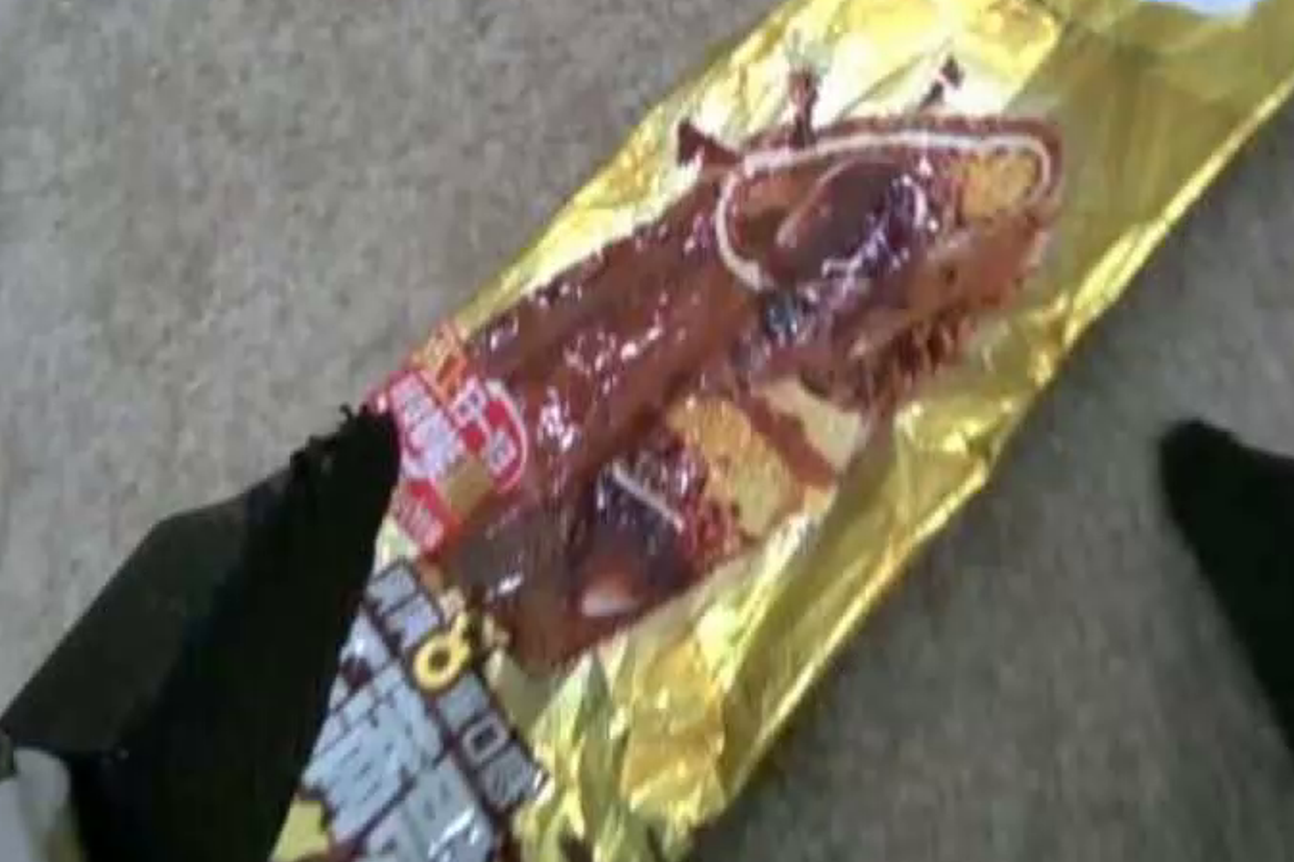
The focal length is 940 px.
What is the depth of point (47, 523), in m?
0.166
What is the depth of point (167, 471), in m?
0.161
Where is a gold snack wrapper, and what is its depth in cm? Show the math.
Location: (695, 431)
Opposite edges: (596, 178), (971, 492)
Apparent span = √((971 - 596)² + (492 - 178)²) = 489 px
Physical span ≈ 6.9 cm
Depth = focal length × physical span / apparent span = 940 × 6.9 / 489 = 13.3 cm
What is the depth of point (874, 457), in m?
0.119
